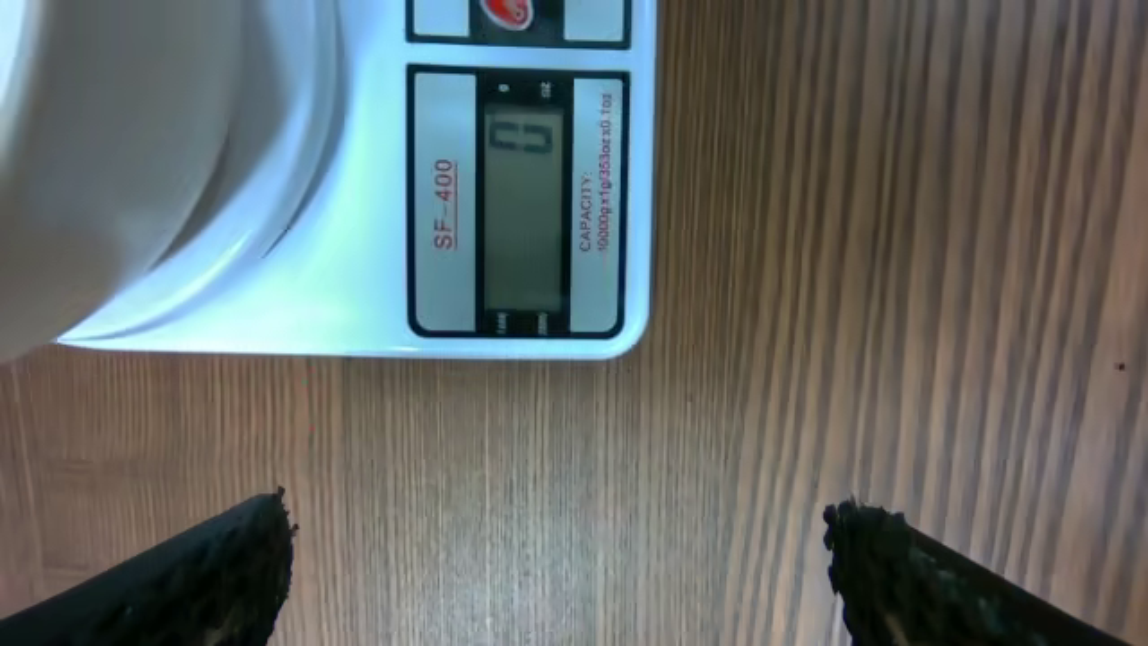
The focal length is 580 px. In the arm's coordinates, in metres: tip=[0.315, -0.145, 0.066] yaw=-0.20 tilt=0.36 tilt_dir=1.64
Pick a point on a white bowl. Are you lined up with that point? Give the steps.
White bowl: at (117, 65)
Going straight down, the gripper lands at: (599, 410)
Error right in the picture ≈ -0.062 m
Error up in the picture ≈ 0.069 m
Picture right, in the arm's axes = (cos(yaw), sin(yaw)) = (cos(-0.20), sin(-0.20)) = (0.980, -0.199)
Picture up, in the arm's axes = (-sin(yaw), cos(yaw)) = (0.199, 0.980)
Move = error right × picture right + error up × picture up = -0.062 × (0.980, -0.199) + 0.069 × (0.199, 0.980) = (-0.047, 0.080) m
Goal = tip + move = (0.315, -0.145) + (-0.047, 0.080) = (0.268, -0.065) m
Length of the move = √((-0.047)² + 0.080²) = 0.093 m
Lined up (within 0.02 m)? 0.093 ≥ 0.02, so no
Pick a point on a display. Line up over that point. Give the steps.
Display: at (524, 155)
Going straight down, the gripper lands at: (599, 410)
Error right in the picture ≈ -0.019 m
Error up in the picture ≈ 0.070 m
Picture right, in the arm's axes = (cos(yaw), sin(yaw)) = (cos(-0.20), sin(-0.20)) = (0.980, -0.199)
Picture up, in the arm's axes = (-sin(yaw), cos(yaw)) = (0.199, 0.980)
Move = error right × picture right + error up × picture up = -0.019 × (0.980, -0.199) + 0.070 × (0.199, 0.980) = (-0.005, 0.072) m
Goal = tip + move = (0.315, -0.145) + (-0.005, 0.072) = (0.310, -0.073) m
Length of the move = √((-0.005)² + 0.072²) = 0.072 m
Lined up already (within 0.02 m)? 0.072 ≥ 0.02, so no
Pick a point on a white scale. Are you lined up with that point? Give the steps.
White scale: at (420, 225)
Going straight down, the gripper lands at: (599, 410)
Error right in the picture ≈ -0.045 m
Error up in the picture ≈ 0.052 m
Picture right, in the arm's axes = (cos(yaw), sin(yaw)) = (cos(-0.20), sin(-0.20)) = (0.980, -0.199)
Picture up, in the arm's axes = (-sin(yaw), cos(yaw)) = (0.199, 0.980)
Move = error right × picture right + error up × picture up = -0.045 × (0.980, -0.199) + 0.052 × (0.199, 0.980) = (-0.034, 0.060) m
Goal = tip + move = (0.315, -0.145) + (-0.034, 0.060) = (0.281, -0.085) m
Length of the move = √((-0.034)² + 0.060²) = 0.069 m
Lined up (within 0.02 m)? 0.069 ≥ 0.02, so no
